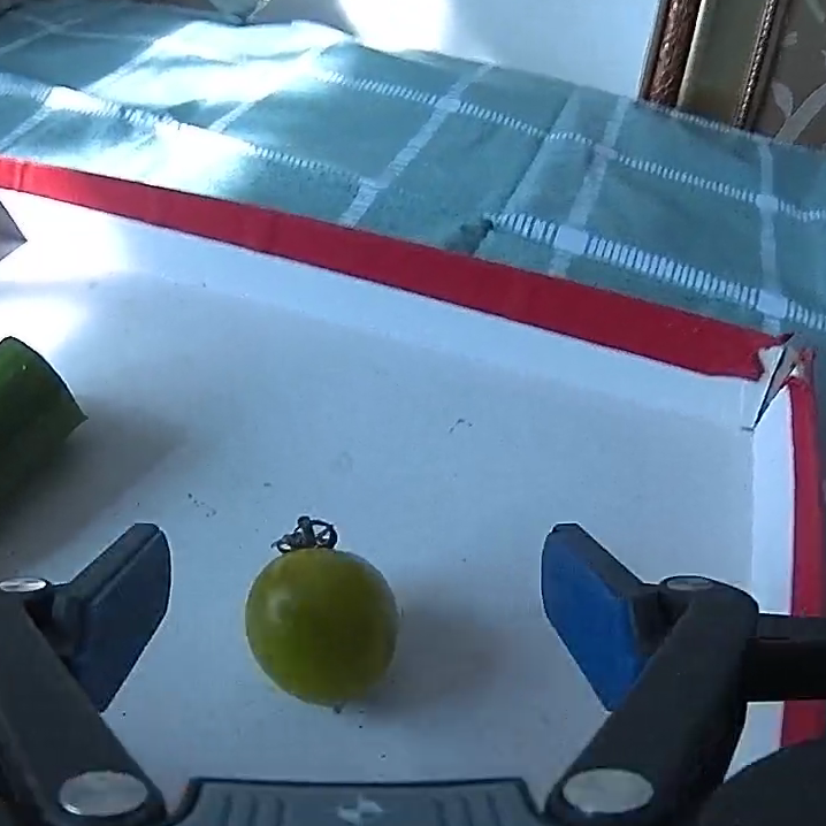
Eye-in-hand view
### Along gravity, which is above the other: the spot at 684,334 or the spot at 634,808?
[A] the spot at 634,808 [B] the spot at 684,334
[A]

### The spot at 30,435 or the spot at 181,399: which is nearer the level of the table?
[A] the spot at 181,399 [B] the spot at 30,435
[A]

